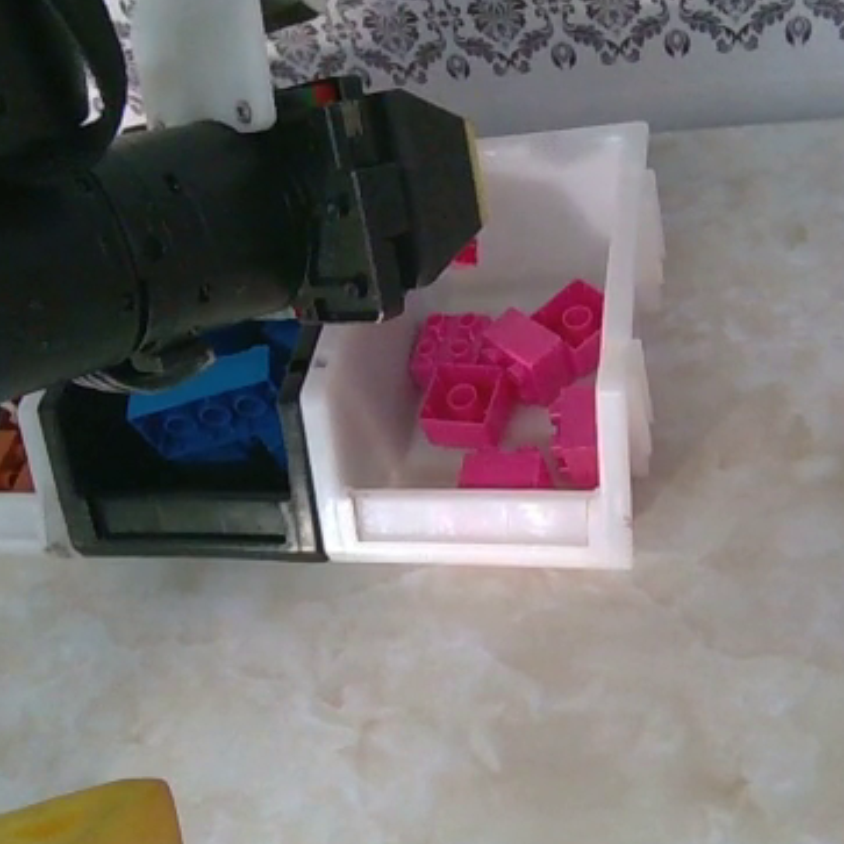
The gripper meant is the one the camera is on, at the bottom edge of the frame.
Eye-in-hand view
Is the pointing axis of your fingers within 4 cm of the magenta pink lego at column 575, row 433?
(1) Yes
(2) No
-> 2
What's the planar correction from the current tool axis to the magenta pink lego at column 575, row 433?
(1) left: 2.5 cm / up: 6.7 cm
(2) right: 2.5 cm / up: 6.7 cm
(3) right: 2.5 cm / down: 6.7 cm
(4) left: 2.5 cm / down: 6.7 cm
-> 3
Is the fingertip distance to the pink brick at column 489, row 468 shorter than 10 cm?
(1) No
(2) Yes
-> 1
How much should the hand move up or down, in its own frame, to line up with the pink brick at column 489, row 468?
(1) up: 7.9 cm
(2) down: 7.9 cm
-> 2
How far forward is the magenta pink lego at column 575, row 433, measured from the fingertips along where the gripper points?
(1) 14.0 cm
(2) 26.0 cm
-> 2
